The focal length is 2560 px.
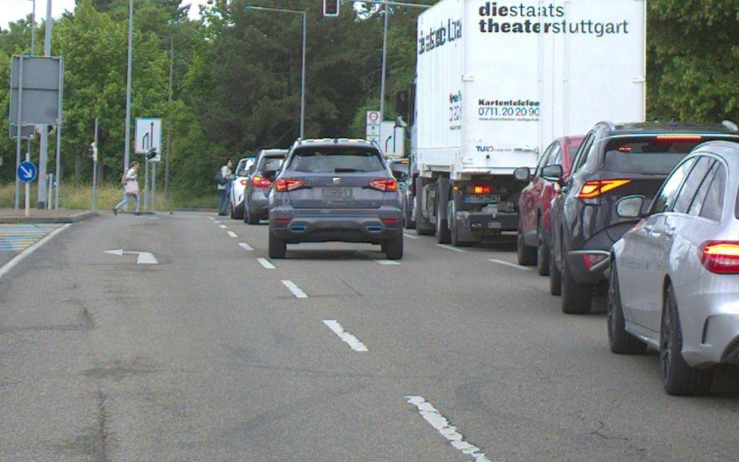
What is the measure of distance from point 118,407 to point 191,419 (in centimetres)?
65

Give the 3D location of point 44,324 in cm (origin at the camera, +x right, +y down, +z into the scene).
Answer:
(-247, 71, 1940)

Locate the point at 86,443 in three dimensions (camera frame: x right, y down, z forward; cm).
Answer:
(-135, 101, 1219)

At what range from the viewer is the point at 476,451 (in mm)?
12168

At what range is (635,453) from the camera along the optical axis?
12.3 m

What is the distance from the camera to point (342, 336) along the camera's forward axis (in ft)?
61.9

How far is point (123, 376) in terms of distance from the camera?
50.5ft

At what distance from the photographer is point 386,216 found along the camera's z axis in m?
31.5

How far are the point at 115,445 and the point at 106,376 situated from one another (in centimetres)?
323

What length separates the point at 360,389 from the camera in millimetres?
14920

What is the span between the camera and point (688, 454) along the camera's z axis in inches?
484

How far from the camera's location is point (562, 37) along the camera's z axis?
116 ft

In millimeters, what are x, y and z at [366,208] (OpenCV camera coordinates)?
(-41, -266, 31483)

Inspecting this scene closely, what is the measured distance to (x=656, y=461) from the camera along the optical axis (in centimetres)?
1193
